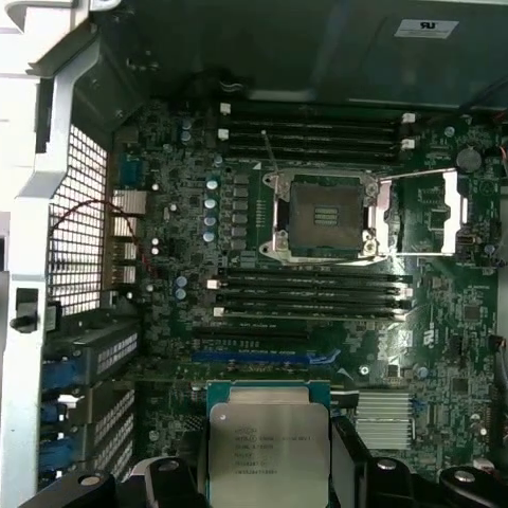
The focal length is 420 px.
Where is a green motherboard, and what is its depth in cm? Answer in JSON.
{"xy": [318, 240], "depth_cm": 33.3}
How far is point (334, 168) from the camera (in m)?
0.336
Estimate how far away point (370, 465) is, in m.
0.108
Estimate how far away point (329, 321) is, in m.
0.334
